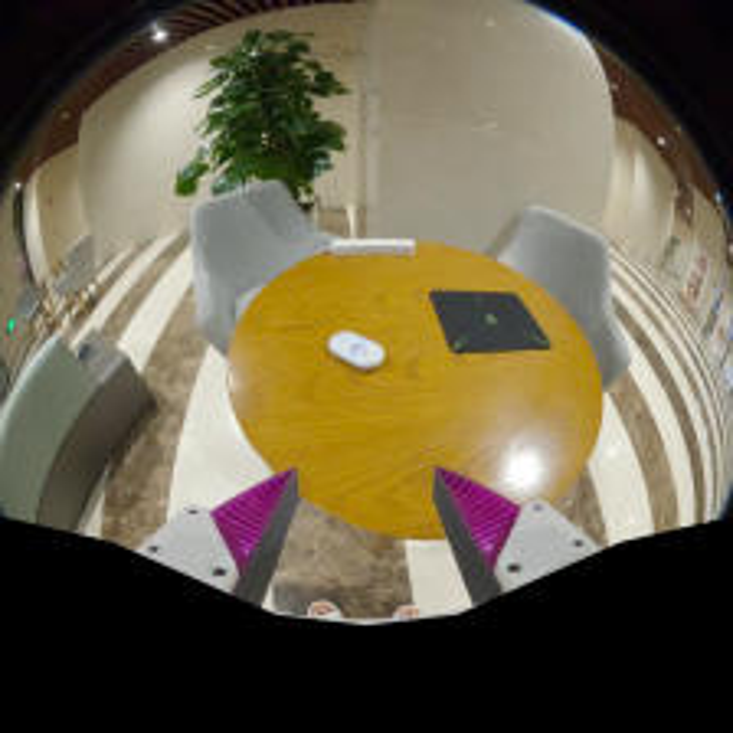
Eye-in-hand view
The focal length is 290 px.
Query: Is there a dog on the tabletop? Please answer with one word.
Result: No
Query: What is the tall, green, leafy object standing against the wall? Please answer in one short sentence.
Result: It is a large leafy plant.
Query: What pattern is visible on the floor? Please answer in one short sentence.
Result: The floor has alternating light and brown stripes.
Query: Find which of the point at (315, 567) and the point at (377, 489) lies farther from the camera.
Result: point at (315, 567)
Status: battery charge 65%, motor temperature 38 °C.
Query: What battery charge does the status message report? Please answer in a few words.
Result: 65%
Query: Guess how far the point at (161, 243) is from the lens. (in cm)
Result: 295.4
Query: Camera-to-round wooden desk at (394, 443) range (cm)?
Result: 39.8
